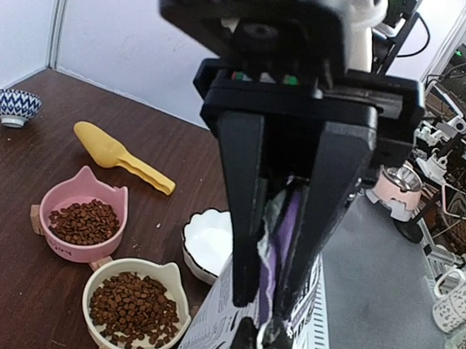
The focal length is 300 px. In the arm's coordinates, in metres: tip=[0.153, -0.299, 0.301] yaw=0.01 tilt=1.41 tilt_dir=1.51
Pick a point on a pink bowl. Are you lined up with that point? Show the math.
Pink bowl: pixel (81, 189)
Going straight down, the gripper lands: below the image
Error right in the image ≈ -0.195 m
Error up in the image ≈ 0.270 m
Image right, in the arm's axes = (cos(yaw), sin(yaw)) = (cos(0.01), sin(0.01)) = (1.000, 0.010)
Image up, in the arm's axes = (-sin(yaw), cos(yaw)) = (-0.010, 1.000)
Move = error right × image right + error up × image up = -0.195 × (1.000, 0.010) + 0.270 × (-0.010, 1.000) = (-0.198, 0.268) m
Goal = tip + move = (0.153, -0.299) + (-0.198, 0.268) = (-0.045, -0.031) m
Length of the move = √((-0.198)² + 0.268²) = 0.333 m
Lined up (within 0.02 m)? 0.333 ≥ 0.02, so no
